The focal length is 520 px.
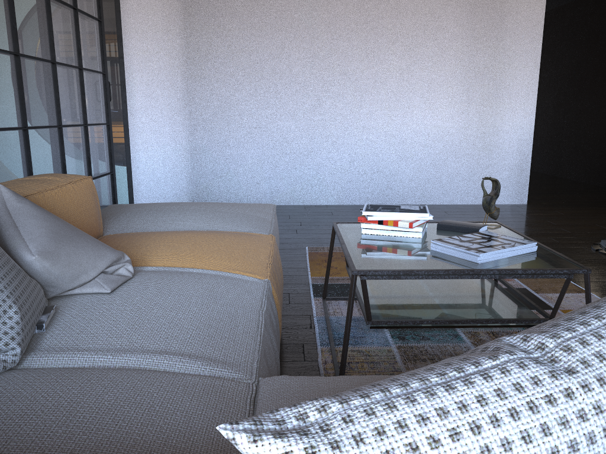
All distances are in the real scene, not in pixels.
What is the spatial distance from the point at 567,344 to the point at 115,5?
528 centimetres

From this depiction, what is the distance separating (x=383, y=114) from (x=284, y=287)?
113 inches

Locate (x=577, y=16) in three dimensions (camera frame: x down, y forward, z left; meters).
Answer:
(-2.90, 7.12, -3.72)

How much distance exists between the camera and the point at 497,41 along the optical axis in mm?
4968

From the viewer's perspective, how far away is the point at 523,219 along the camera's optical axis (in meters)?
4.56

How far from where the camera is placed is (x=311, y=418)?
357 mm

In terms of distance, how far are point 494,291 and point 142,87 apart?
4.02m

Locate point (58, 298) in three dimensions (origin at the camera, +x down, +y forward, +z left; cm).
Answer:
(18, 138, 64)

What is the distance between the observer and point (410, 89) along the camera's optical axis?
199 inches

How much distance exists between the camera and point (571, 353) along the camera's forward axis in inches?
15.9

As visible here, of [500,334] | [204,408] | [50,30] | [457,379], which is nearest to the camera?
[457,379]

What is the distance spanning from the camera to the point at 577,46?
7.11 metres

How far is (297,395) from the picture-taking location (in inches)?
38.5

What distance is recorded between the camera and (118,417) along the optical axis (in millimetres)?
851

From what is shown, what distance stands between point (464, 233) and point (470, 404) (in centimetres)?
188

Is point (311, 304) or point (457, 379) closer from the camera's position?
point (457, 379)

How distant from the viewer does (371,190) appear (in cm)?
525

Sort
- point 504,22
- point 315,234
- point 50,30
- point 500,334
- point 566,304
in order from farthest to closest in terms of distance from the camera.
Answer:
point 504,22 > point 315,234 > point 50,30 > point 566,304 > point 500,334

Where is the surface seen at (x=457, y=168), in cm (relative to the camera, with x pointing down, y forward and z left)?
(-62, 522, -153)

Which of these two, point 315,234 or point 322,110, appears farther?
point 322,110

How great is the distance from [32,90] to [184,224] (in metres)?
1.23

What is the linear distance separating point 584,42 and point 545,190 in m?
2.28

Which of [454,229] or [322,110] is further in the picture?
[322,110]
